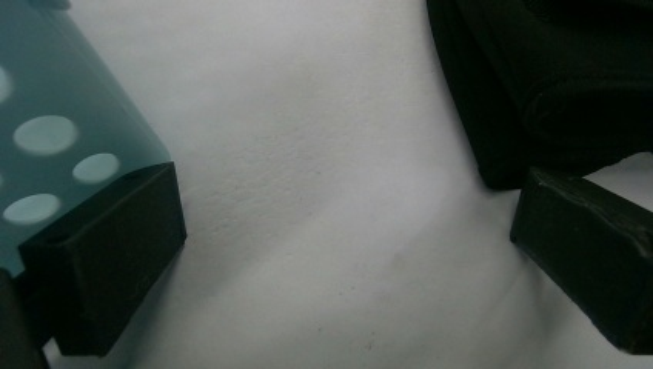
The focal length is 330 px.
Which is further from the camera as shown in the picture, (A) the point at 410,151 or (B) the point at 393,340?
(A) the point at 410,151

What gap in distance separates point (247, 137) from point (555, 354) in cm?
10.4

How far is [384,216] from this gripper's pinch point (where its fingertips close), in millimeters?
17

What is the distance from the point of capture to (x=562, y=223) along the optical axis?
0.225 feet

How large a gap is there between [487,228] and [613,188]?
0.117ft

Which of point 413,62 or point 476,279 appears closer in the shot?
point 476,279

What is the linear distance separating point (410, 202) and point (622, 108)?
0.059 metres

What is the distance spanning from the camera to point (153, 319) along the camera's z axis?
0.275 ft

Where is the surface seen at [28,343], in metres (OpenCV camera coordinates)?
(-0.042, 0.023, 0.047)

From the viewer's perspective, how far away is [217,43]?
12.2 centimetres

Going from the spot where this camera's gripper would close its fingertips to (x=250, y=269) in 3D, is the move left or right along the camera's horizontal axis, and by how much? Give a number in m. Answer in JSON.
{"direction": "left", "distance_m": 0.031}

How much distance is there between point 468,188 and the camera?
0.102 metres

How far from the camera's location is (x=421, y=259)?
9.3cm

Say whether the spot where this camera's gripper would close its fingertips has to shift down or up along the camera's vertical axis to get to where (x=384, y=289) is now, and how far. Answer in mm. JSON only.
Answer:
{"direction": "down", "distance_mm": 22}

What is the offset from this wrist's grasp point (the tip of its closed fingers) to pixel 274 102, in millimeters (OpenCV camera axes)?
(-28, -34, 0)

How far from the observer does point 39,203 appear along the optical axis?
0.076m

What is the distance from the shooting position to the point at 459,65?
0.105 metres

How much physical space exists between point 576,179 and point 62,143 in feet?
0.377

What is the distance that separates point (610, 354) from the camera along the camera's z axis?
8.5 cm

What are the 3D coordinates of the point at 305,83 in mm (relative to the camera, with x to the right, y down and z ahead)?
(-7, -35, 116)

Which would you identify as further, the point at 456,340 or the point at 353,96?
the point at 353,96

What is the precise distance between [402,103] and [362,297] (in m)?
0.066

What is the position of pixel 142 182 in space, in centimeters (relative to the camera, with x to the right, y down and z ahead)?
(-4.0, 0.0, 7.2)

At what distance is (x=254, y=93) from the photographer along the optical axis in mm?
114
